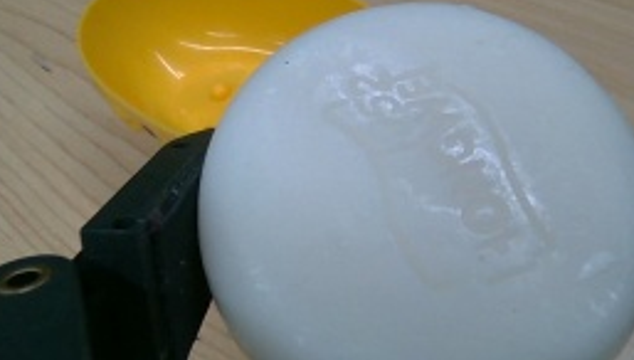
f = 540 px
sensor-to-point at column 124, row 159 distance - 23 cm
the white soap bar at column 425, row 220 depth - 6 cm
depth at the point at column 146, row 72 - 21 cm
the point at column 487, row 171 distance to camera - 6 cm
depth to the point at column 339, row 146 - 7 cm
